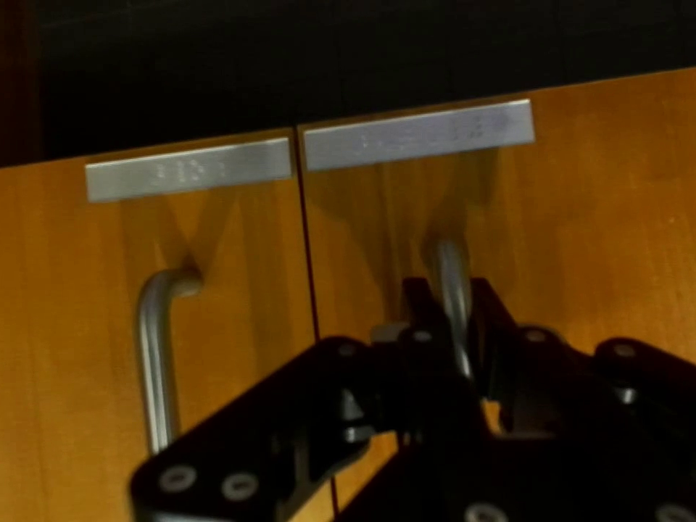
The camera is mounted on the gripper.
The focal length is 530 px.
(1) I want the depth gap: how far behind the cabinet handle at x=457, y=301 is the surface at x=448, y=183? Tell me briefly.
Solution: by 3cm
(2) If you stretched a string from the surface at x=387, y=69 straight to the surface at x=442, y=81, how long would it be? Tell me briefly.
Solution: About 5cm, straight-line.
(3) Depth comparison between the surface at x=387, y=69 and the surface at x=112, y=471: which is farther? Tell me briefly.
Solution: The surface at x=387, y=69, I'd say.
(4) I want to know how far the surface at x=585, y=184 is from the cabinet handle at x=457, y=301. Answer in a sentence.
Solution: My estimate is 6cm.
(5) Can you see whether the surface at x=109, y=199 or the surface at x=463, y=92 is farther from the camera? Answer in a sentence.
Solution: My answer is the surface at x=463, y=92.
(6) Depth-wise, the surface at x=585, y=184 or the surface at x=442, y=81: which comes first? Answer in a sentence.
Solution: Pretty sure it's the surface at x=585, y=184.
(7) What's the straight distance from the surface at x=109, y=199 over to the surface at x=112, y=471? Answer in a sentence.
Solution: The distance is about 10cm.
